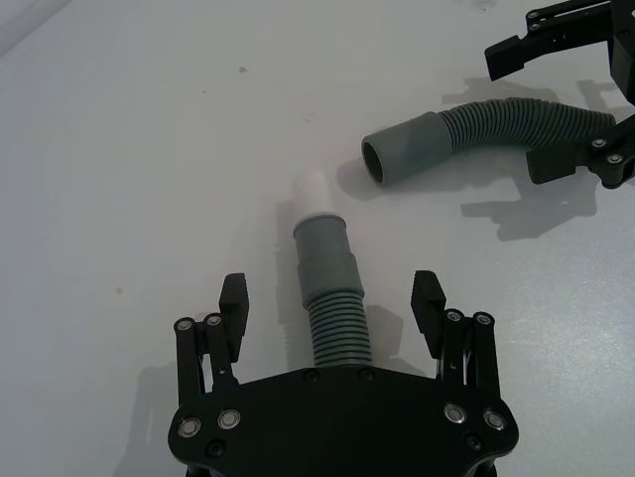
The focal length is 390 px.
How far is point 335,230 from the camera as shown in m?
0.148

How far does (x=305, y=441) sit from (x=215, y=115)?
0.169 meters

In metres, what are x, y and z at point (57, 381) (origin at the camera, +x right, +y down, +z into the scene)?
(-0.088, 0.048, 0.131)

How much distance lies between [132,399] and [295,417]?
74 millimetres

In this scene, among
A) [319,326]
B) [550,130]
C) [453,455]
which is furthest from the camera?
[550,130]

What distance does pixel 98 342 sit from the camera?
0.455ft

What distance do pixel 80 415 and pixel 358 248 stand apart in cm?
11.9

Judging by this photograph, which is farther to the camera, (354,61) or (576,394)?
(354,61)

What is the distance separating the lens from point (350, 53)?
0.803 ft

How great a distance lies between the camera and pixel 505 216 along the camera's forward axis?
0.636 ft

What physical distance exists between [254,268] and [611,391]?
153mm

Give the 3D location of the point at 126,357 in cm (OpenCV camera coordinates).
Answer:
(-6.7, 4.1, 13.7)

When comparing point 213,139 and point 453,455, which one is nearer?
point 453,455

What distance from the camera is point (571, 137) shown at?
189 millimetres

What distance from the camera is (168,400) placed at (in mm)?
134

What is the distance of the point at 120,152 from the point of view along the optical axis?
0.184 m

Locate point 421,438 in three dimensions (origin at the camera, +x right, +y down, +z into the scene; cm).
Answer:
(2.2, 4.3, 8.3)

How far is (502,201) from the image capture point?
0.199 m

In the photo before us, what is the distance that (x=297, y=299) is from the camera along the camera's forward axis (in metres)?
0.158

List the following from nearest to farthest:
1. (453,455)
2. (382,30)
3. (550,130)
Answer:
1. (453,455)
2. (550,130)
3. (382,30)

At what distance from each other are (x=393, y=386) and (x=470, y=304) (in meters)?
0.086

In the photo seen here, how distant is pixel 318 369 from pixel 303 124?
0.143 metres
